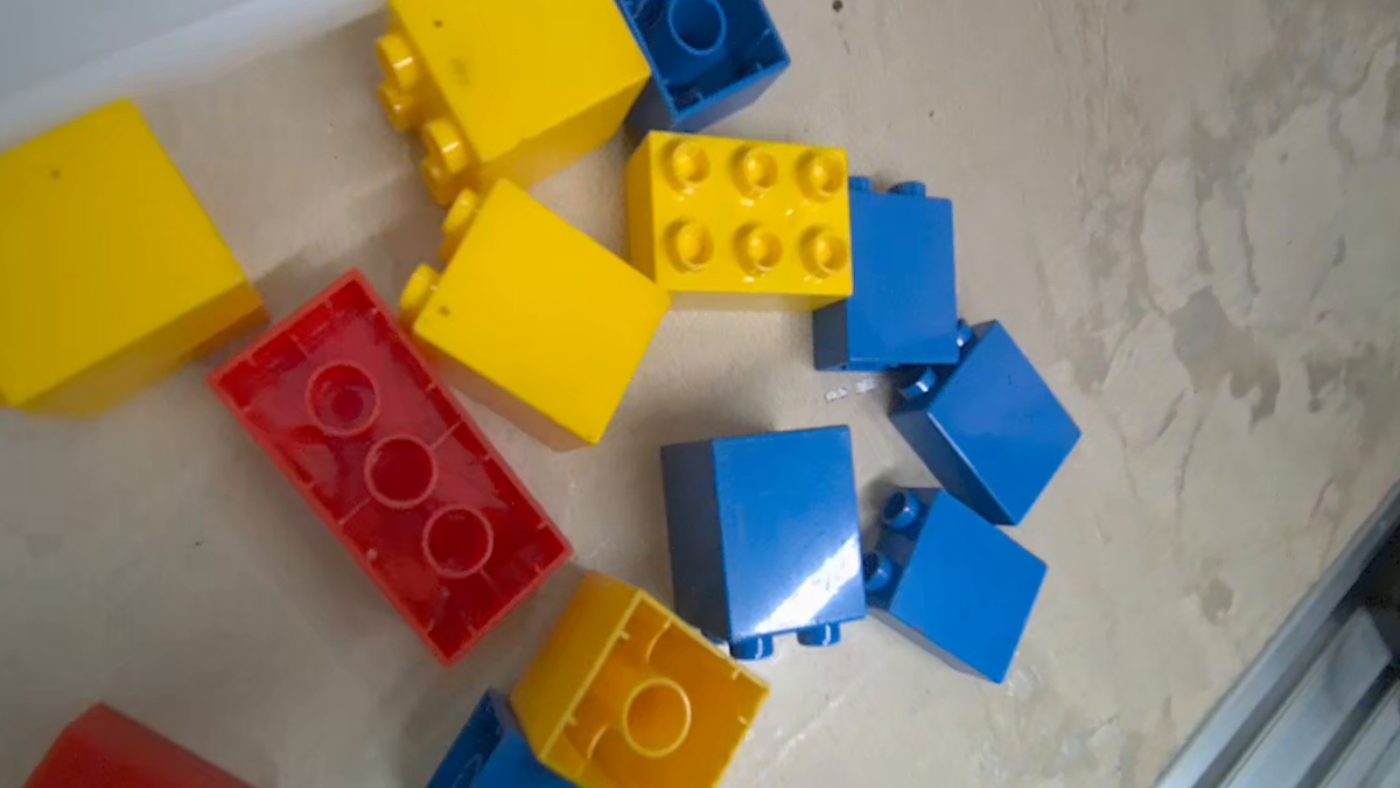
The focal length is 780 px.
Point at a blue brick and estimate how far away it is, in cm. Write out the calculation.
Location: (764, 520)
Edge pixels: (671, 554), (859, 536)
Span in the image = sqrt((859 - 671)^2 + (554 - 536)^2) = 189 px
Actual span ≈ 4.1 cm
Distance = focal length * actual span / span in the image = 780 * 4.1 / 189 = 16.9 cm
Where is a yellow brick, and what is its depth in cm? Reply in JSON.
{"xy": [64, 251], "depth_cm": 11.9}
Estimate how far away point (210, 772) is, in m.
0.148
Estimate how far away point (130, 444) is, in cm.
14.8
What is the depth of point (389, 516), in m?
0.148
